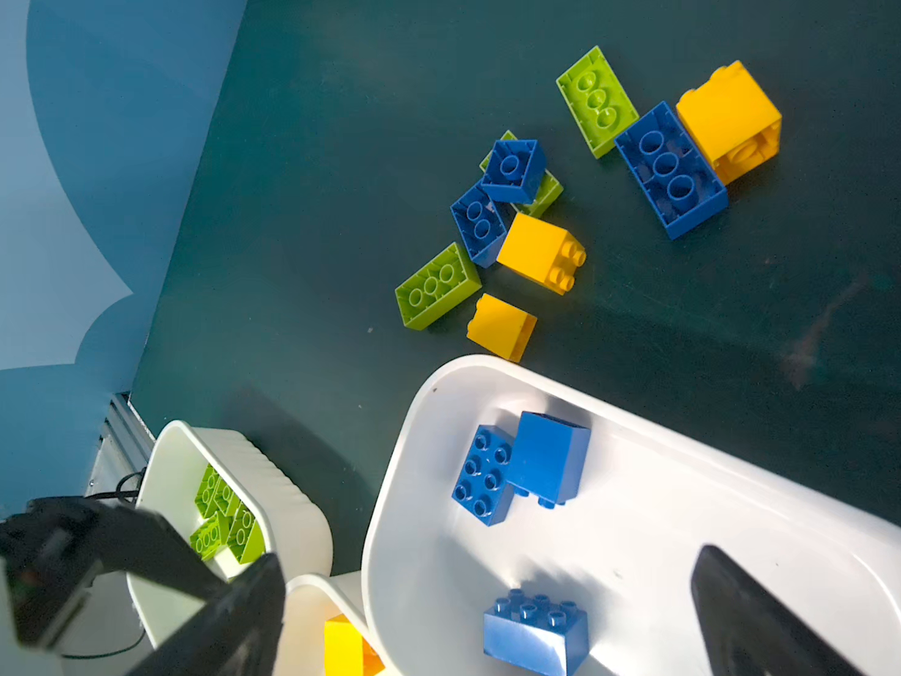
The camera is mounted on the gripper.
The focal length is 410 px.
- If the box drawn around the yellow lego at (730, 118) is expanded until it covers the yellow brick at (498, 327) too, which vertical edge of the box stays where it was, the right or left one?
- right
- To slide the yellow brick at (498, 327) toward the yellow lego at (730, 118), which way should I push it, left or right, from the camera's view?
- right
- If the robot grabbed at the view's centre and missed the blue brick at (686, 192), which way should the next attempt move, right or left?
- right
